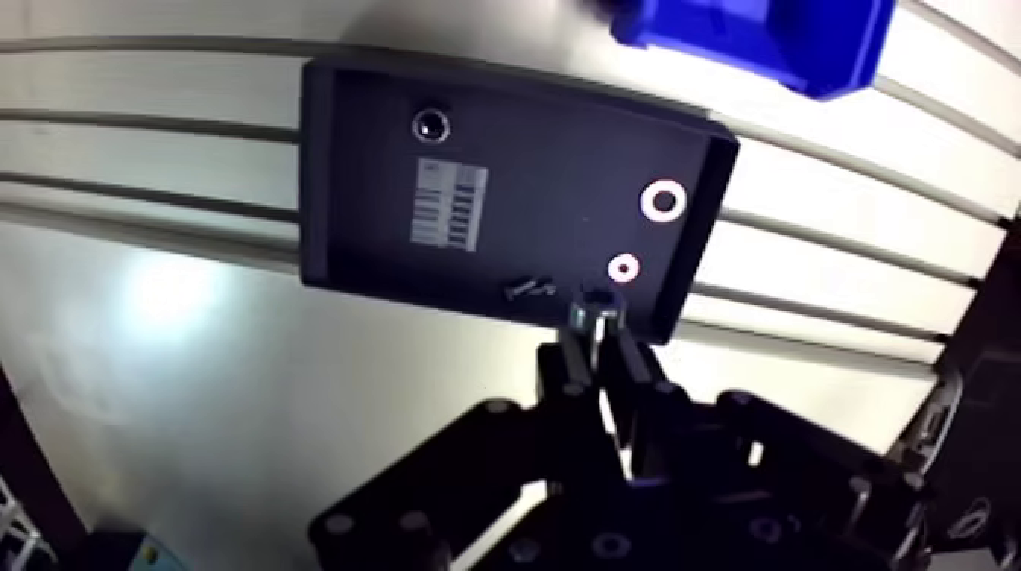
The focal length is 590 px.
<question>Would a gripper nudging the blue bin at (x=751, y=40) straight to the image's closest side edge push it right or left?</question>
<answer>right</answer>
<question>Suppose the image is mirrored across its vertical midline. Is the blue bin at (x=751, y=40) then right or left of centre?</question>
<answer>left</answer>
